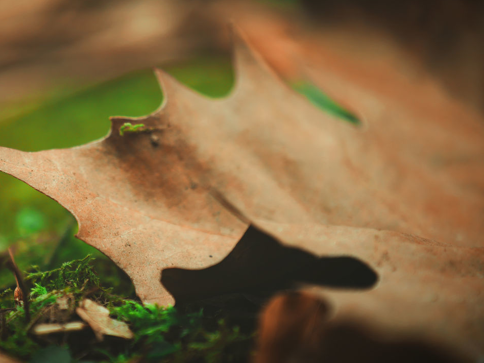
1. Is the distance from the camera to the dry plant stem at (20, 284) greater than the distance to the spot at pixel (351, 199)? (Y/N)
N
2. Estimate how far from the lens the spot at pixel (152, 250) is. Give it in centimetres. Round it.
The spot at pixel (152, 250) sits about 12 centimetres away.
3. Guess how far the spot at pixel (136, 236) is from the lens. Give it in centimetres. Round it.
Estimated at 12 centimetres.
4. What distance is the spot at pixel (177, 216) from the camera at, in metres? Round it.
Depth: 0.13 metres.
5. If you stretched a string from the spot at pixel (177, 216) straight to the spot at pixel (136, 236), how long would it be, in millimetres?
approx 14 millimetres
